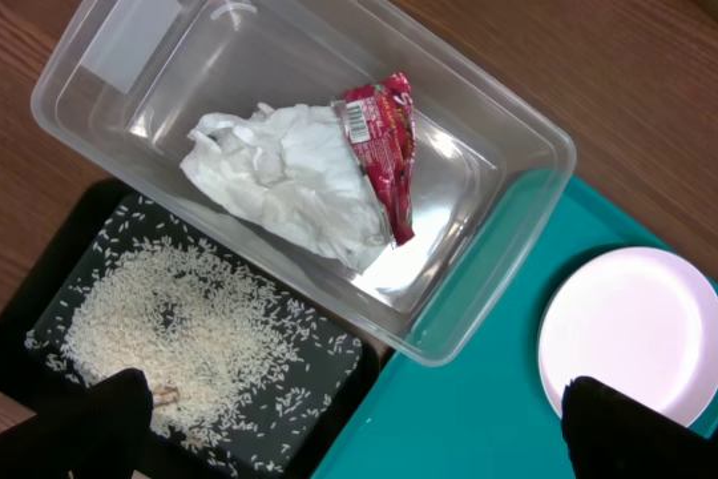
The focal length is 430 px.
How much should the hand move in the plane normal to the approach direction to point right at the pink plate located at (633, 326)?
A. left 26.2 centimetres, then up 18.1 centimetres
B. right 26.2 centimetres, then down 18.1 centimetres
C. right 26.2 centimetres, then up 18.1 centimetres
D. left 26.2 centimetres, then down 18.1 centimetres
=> B
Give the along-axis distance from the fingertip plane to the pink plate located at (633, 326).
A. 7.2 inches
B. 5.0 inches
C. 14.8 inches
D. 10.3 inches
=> D
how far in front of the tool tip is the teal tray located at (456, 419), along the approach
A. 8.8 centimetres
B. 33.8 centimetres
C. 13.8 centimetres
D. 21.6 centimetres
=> D
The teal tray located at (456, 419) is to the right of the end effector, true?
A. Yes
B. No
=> A
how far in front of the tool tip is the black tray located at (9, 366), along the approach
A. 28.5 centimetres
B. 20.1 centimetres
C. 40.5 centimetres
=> B
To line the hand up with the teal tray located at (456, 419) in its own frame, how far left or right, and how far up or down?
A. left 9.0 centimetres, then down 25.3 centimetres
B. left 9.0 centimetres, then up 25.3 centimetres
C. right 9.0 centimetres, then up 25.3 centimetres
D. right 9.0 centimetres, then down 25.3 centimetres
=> D
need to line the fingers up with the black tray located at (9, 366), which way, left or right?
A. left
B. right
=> A
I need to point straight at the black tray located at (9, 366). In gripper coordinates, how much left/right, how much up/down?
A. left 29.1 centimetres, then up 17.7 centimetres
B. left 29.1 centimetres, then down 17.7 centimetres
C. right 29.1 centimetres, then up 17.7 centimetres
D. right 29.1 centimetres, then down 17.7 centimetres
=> B
